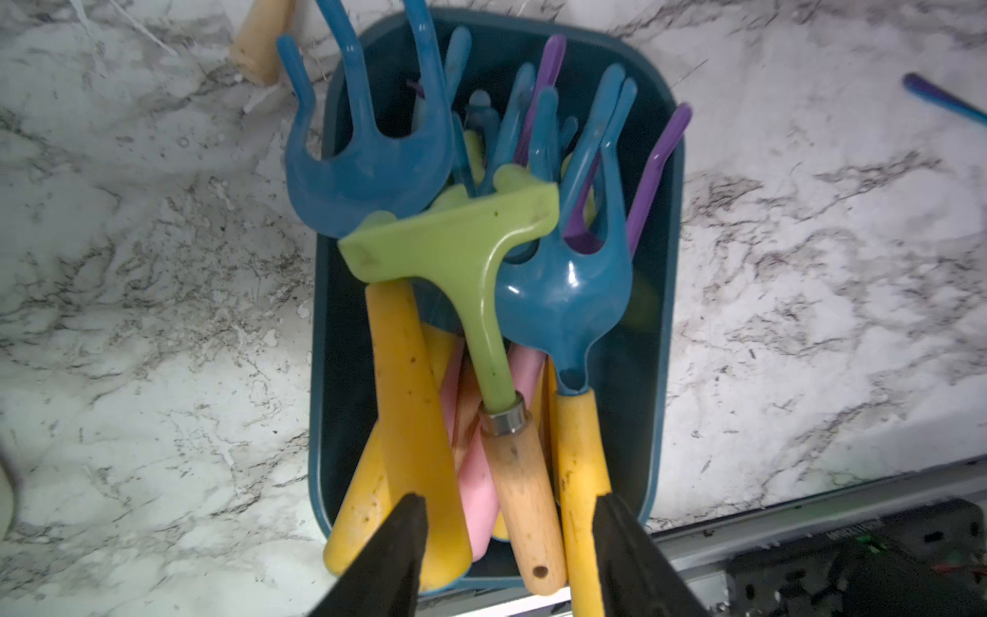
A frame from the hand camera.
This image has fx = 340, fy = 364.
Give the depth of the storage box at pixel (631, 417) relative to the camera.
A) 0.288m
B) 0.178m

B) 0.178m

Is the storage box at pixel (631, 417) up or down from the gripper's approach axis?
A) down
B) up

A) down

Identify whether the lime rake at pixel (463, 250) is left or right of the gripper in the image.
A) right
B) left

B) left

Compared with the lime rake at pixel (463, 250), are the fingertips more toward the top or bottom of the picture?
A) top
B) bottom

B) bottom

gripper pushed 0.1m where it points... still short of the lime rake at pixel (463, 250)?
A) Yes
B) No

B) No

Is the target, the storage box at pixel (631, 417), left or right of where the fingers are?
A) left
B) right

B) right

